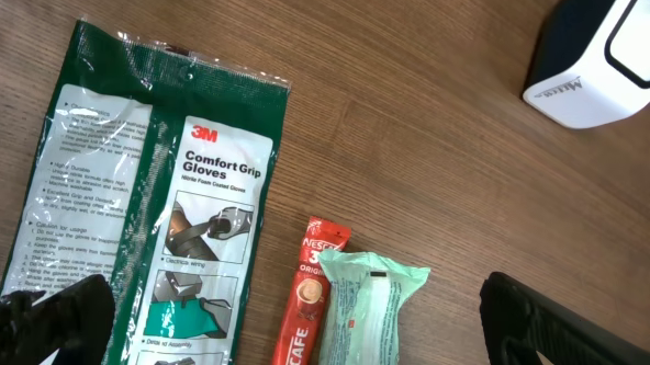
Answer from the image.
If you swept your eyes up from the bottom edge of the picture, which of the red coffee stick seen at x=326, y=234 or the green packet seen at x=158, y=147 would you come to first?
the red coffee stick

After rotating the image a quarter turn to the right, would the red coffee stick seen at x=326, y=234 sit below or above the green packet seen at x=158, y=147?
below

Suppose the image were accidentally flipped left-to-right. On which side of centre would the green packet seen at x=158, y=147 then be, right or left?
right

